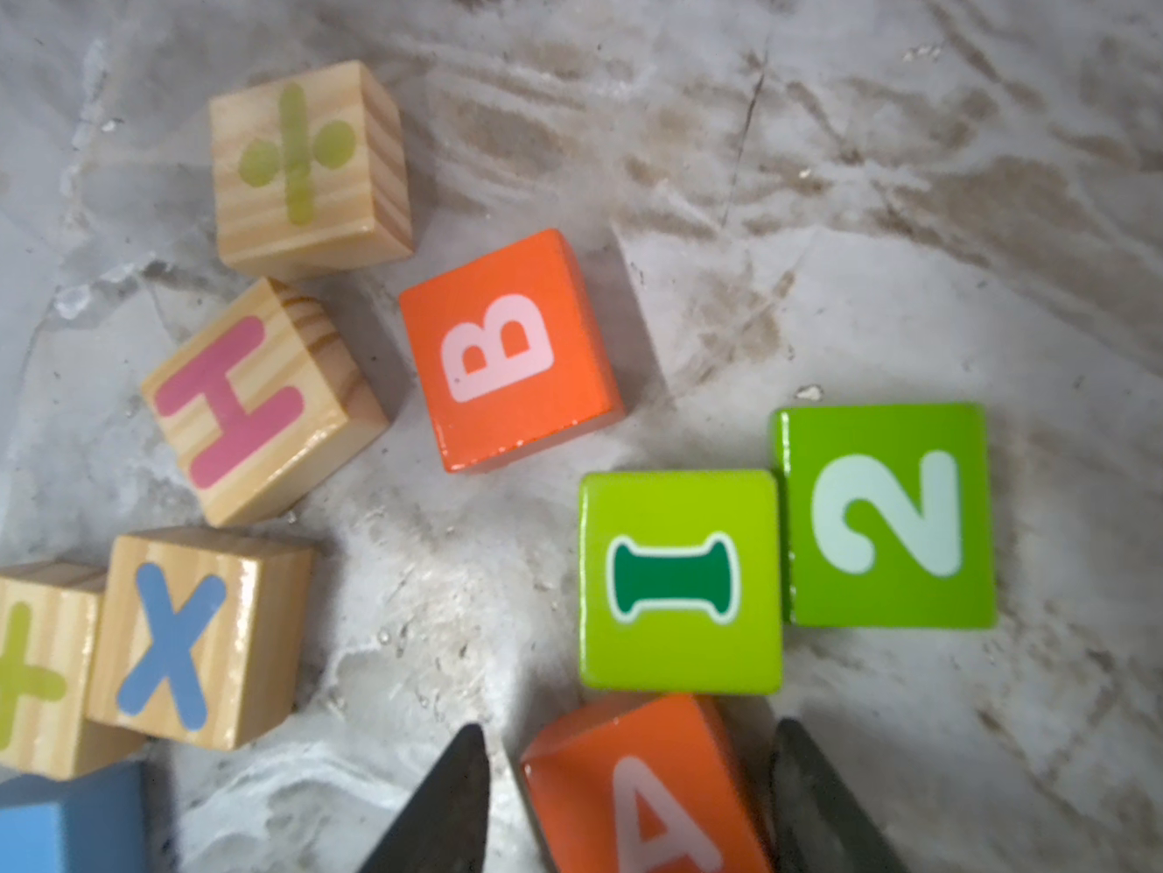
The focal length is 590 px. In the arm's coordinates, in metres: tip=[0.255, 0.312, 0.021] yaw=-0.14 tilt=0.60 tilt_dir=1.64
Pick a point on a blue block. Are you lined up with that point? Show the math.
Blue block: at (38, 850)
Going straight down, the gripper lands at: (633, 753)
Gap right in the image ≈ -0.100 m
Gap up in the image ≈ -0.018 m
Image right, in the arm's axes = (cos(yaw), sin(yaw)) = (cos(-0.14), sin(-0.14)) = (0.990, -0.140)
Image up, in the arm's axes = (-sin(yaw), cos(yaw)) = (0.140, 0.990)
Move = gap right × image right + gap up × image up = -0.100 × (0.990, -0.140) + (-0.018) × (0.140, 0.990) = (-0.102, -0.004) m
New position = tip + move = (0.255, 0.312) + (-0.102, -0.004) = (0.153, 0.308) m
Length of the move = √((-0.102)² + (-0.004)²) = 0.102 m
Lined up (within 0.02 m)? 0.102 ≥ 0.02, so no
